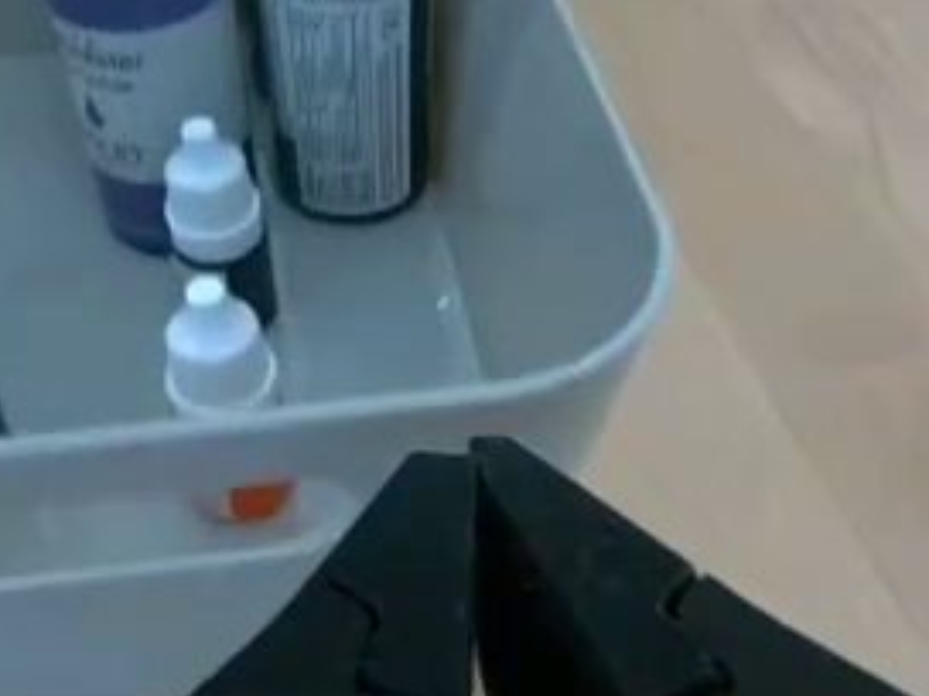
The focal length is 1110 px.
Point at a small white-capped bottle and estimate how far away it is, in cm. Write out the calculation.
Position in the image: (213, 203)
Edges: (171, 233), (262, 218)
Size in the image = √((262 - 171)² + (233 - 218)²) = 92 px
Actual size ≈ 1.6 cm
Depth = focal length × actual size / size in the image = 1110 × 1.6 / 92 = 19.3 cm
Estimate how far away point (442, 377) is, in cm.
21.4
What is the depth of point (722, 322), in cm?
23.1
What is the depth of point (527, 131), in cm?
18.7
